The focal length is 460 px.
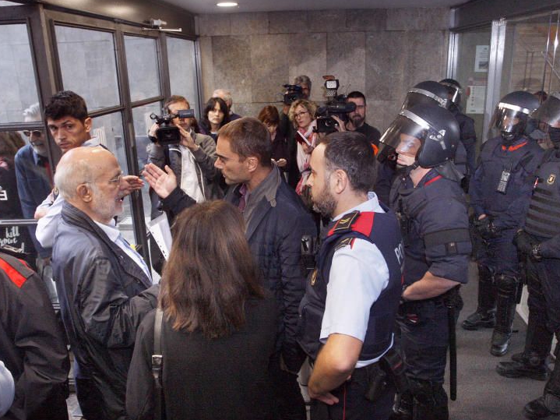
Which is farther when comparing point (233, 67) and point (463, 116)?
point (233, 67)

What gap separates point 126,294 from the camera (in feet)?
6.51

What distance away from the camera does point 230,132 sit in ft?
7.98

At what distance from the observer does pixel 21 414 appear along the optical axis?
170 cm

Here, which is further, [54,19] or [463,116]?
[463,116]

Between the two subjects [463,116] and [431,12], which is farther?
[431,12]

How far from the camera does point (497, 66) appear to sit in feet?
19.5

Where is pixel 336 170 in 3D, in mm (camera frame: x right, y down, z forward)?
(230, -162, 1867)

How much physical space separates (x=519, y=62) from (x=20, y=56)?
5264 mm

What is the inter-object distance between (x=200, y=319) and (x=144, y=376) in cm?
29

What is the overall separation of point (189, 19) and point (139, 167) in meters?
3.13

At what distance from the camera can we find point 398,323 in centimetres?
255

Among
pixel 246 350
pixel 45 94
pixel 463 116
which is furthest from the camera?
pixel 463 116

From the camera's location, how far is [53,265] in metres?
1.98

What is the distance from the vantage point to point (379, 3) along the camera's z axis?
21.2 feet

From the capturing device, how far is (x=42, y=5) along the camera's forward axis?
3.04 metres

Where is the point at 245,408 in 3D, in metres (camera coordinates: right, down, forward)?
(-0.11, 0.65, 1.49)

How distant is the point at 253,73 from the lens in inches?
298

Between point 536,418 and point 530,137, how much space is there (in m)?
2.22

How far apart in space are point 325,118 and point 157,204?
1607mm

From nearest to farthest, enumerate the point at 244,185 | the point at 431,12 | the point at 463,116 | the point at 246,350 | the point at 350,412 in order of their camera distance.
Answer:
the point at 246,350
the point at 350,412
the point at 244,185
the point at 463,116
the point at 431,12

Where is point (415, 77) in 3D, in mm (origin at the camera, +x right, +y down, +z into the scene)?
(2242, -2186, 7525)

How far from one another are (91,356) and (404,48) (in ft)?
22.7
